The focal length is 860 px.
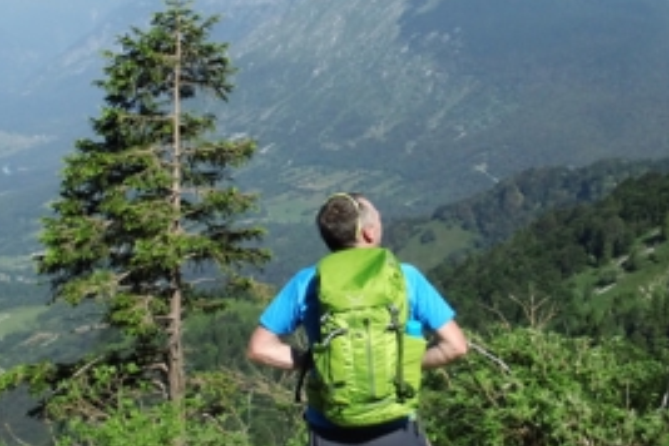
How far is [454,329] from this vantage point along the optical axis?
4.80 m

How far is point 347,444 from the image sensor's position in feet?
15.8

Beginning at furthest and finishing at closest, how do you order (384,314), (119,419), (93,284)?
(93,284), (119,419), (384,314)

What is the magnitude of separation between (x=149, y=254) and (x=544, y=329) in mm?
11437

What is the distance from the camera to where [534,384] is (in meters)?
7.59

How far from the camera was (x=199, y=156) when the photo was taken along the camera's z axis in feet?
63.8

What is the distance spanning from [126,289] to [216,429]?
1068 cm

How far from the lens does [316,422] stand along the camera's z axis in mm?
4907

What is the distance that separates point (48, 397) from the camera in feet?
66.4

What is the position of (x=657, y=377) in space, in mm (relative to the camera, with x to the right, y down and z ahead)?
(2887, 1363, 7663)

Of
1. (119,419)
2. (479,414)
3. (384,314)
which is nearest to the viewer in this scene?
(384,314)

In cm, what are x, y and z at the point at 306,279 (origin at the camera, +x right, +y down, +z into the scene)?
(-15, 31, 487)

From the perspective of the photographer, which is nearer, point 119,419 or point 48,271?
point 119,419

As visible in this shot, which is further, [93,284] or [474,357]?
[93,284]

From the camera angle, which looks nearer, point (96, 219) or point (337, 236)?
point (337, 236)

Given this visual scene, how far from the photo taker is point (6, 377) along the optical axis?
62.0 feet

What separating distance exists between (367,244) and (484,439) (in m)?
3.53

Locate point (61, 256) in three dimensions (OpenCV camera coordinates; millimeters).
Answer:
(-5978, 699, 19300)

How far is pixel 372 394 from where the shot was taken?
4603 millimetres

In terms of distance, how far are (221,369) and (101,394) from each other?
320 centimetres

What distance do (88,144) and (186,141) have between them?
2.59m

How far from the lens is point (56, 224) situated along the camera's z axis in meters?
19.9

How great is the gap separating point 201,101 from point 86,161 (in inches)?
184
